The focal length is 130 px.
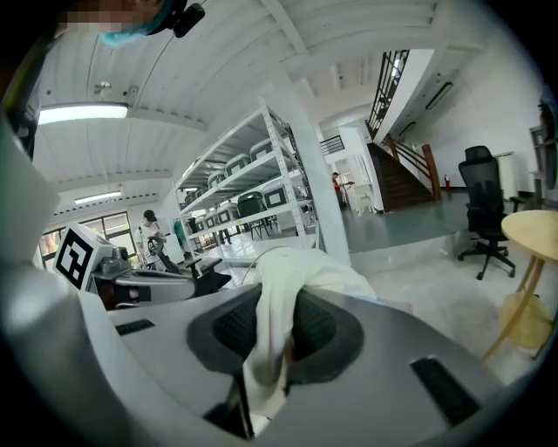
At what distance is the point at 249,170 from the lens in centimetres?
106.5

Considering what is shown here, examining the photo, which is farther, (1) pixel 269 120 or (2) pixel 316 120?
(2) pixel 316 120

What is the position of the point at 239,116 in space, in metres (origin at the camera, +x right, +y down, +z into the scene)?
(-0.633, -1.659, 1.734)

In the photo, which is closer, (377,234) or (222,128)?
(377,234)

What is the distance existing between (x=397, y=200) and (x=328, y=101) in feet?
19.915

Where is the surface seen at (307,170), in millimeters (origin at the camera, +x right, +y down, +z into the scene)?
(291, -508, 1282)

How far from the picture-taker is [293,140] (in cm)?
135.8

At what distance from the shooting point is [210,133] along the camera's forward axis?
2.001 meters

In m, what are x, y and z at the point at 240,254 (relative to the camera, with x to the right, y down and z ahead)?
(-0.463, 0.410, 1.510)

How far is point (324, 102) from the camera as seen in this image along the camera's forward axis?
5151mm

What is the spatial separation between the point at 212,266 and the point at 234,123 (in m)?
2.178

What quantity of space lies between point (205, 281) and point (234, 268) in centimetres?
104.8

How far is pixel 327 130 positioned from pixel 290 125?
678.6 cm

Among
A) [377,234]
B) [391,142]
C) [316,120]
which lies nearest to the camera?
[377,234]

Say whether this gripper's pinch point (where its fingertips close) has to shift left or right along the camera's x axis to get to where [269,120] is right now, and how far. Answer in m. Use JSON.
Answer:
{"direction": "left", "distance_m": 0.064}

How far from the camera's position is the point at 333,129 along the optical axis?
6.034 meters

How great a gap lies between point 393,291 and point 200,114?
3450 mm

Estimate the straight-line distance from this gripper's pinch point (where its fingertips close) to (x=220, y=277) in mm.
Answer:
1554

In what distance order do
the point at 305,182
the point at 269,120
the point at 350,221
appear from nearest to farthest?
1. the point at 269,120
2. the point at 305,182
3. the point at 350,221

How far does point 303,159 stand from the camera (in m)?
1.273

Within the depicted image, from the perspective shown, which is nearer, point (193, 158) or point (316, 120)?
point (193, 158)

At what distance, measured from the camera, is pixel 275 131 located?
897mm

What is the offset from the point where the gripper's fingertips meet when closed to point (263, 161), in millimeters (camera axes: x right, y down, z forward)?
(-112, -519, 872)

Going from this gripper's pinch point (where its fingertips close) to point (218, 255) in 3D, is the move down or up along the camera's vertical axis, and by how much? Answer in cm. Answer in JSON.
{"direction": "down", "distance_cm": 42.9}

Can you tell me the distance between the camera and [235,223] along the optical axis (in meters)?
1.260

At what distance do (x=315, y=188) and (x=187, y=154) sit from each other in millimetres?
2862

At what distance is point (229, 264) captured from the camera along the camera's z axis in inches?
98.31
